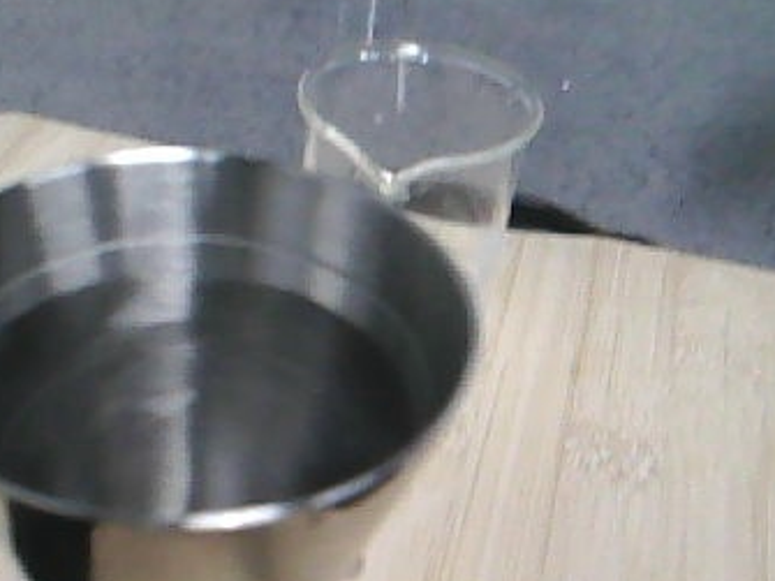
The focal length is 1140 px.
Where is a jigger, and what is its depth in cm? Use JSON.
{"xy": [179, 362], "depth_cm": 12.1}
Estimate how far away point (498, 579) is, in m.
0.219
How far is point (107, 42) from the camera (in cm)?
41.3
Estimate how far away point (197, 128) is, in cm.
37.1
